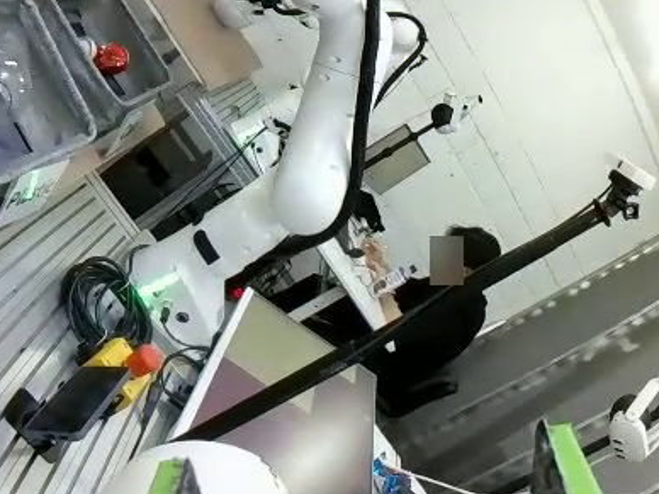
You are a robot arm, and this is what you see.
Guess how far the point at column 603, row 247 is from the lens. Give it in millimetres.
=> ~3620 millimetres
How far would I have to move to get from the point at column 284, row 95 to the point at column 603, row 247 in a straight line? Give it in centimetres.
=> ~247.0 centimetres
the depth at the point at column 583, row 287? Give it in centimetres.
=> ~371.9 centimetres
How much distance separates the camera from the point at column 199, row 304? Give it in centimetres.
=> ~99.9 centimetres
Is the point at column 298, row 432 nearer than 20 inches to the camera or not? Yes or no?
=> no
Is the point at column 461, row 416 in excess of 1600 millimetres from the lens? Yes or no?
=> yes
